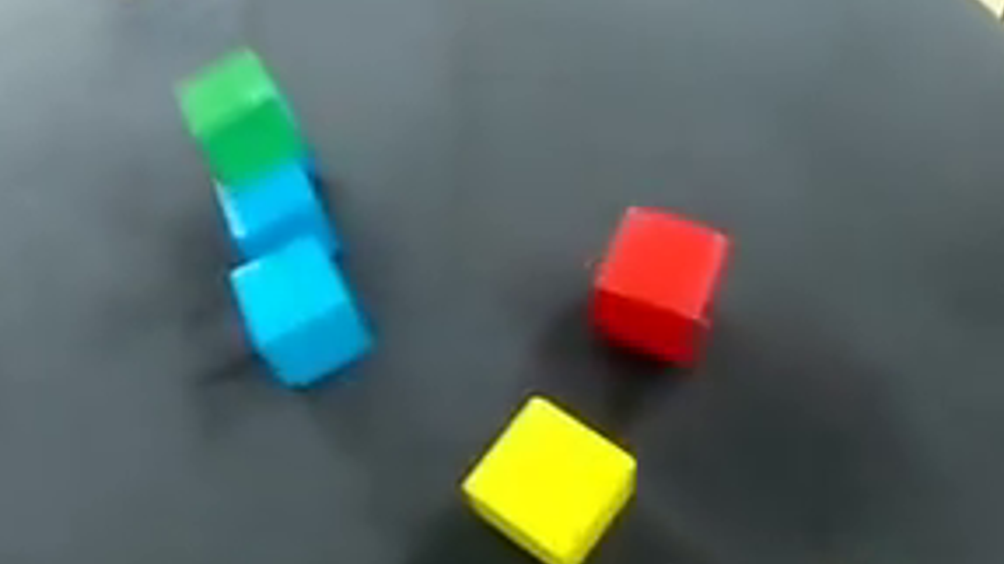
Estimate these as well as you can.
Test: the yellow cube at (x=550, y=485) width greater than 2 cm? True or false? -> True.
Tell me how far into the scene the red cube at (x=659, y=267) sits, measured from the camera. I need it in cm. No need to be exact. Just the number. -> 21
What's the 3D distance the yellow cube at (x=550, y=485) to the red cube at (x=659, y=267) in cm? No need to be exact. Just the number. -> 7
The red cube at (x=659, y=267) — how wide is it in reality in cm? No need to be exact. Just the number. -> 3
